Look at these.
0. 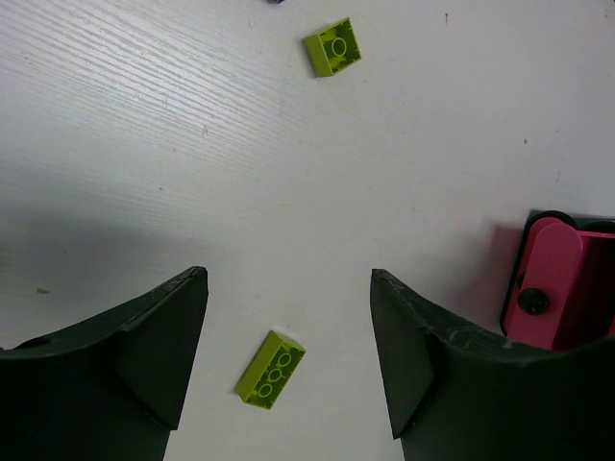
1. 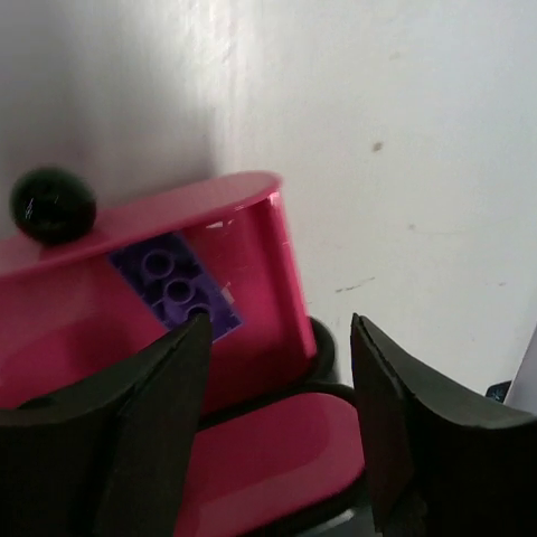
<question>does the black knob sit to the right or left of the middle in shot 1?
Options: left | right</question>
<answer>left</answer>
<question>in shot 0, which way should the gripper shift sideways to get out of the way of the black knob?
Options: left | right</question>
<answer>left</answer>
